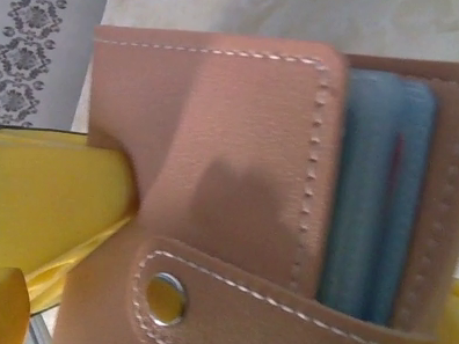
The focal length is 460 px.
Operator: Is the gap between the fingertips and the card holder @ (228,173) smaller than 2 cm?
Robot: nope
